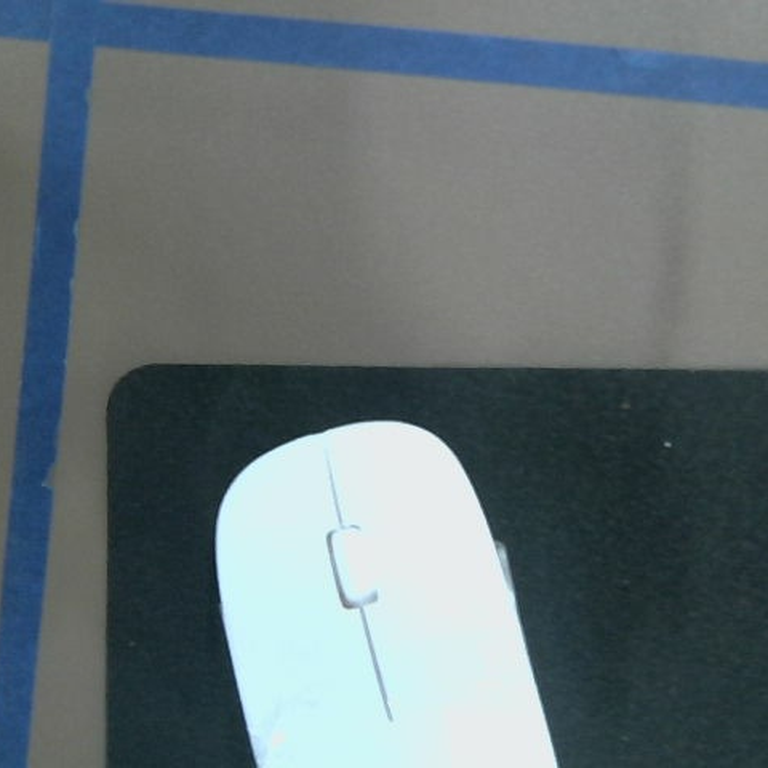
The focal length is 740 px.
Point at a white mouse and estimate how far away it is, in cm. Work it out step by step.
Position in the image: (370, 615)
Endpoints: (231, 651), (506, 582)
Size in the image = sqrt((506 - 231)**2 + (651 - 582)**2) = 284 px
Actual size ~ 5.5 cm
Depth = focal length * actual size / size in the image = 740 * 5.5 / 284 = 14.3 cm
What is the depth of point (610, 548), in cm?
16.8
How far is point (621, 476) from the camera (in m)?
0.167
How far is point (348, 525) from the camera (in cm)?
14.5
